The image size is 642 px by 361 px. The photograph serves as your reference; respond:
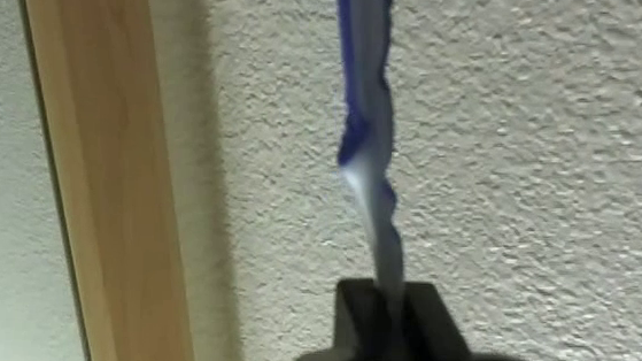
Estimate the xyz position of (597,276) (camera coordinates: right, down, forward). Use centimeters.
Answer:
(10.8, 3.8, 34.1)

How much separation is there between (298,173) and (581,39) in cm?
17.1

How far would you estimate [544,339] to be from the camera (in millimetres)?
366

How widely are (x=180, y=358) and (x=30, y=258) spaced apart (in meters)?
0.30

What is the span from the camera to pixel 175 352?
48.9cm

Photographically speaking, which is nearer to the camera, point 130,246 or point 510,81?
point 510,81

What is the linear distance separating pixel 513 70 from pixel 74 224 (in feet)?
0.78

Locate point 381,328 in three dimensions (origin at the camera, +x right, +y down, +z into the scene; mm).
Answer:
(10, 26, 147)

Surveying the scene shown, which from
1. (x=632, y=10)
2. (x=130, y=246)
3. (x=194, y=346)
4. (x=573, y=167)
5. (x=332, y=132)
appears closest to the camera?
(x=632, y=10)

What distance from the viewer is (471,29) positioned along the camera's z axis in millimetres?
352

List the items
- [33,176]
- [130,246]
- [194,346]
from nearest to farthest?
[130,246]
[194,346]
[33,176]

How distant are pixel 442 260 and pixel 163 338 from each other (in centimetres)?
18.0

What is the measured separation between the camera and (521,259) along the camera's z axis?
363mm

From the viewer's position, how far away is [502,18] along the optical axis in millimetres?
341

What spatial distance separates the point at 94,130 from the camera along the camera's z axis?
43.0 centimetres

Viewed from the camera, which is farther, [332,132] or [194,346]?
[194,346]

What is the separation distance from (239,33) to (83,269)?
5.99 inches

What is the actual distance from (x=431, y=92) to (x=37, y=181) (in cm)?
41.5

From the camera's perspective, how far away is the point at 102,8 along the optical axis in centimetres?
42.1

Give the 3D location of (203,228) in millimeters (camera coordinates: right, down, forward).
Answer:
(-71, 29, 508)

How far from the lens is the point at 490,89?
35.2 centimetres

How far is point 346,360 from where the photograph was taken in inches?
5.45

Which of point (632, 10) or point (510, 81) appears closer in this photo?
point (632, 10)
